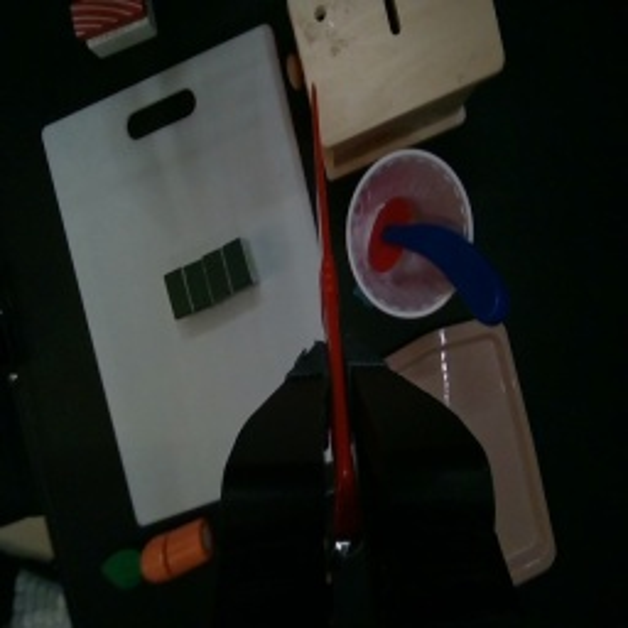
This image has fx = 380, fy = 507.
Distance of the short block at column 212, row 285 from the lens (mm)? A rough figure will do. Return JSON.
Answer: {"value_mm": 367}
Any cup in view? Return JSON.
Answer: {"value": true}
